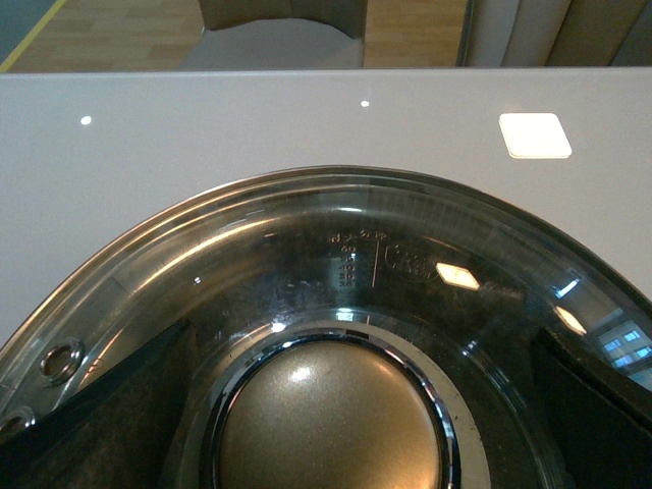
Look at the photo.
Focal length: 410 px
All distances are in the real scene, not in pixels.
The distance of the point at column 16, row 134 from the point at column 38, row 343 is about 16.3 in.
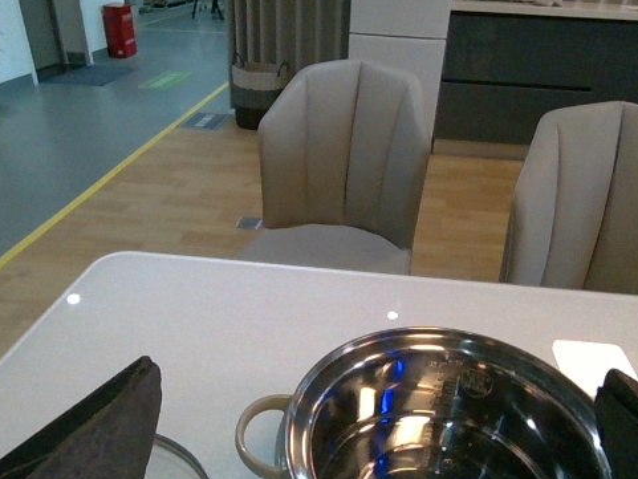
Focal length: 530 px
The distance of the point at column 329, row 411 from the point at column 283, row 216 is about 46.7 in.
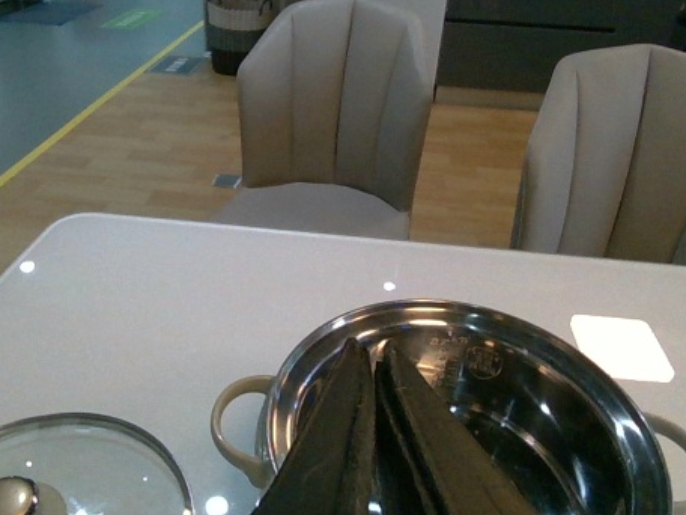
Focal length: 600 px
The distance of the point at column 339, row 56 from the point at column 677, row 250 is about 33.2 in.
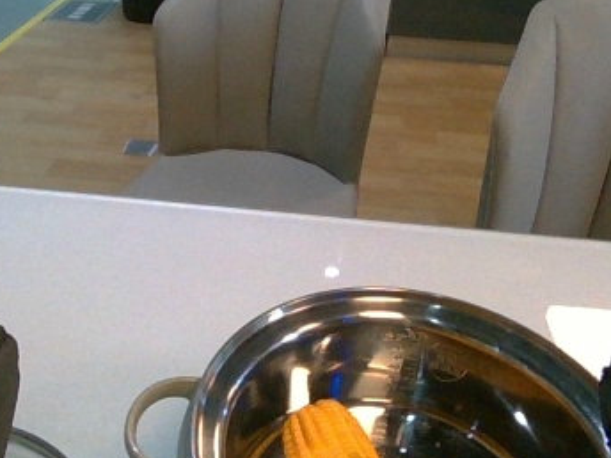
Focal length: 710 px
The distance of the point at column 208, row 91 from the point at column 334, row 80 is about 10.9 in.
